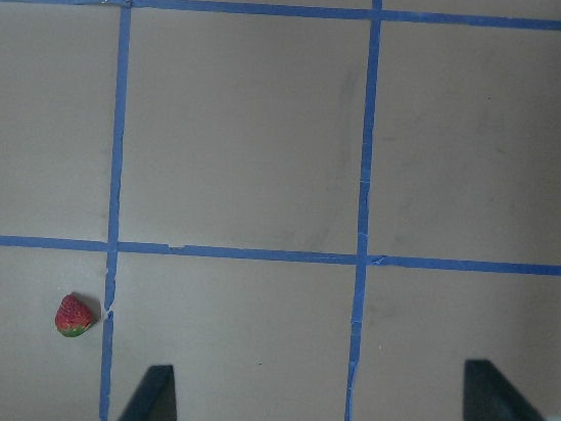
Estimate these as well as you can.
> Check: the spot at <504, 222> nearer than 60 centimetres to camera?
yes
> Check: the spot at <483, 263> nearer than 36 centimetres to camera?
no
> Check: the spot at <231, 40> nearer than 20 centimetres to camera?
no
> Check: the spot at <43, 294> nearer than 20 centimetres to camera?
no
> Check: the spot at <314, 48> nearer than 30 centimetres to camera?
no
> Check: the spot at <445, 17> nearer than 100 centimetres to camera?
yes
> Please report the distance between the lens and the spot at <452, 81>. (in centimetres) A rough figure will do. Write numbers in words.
forty-five centimetres
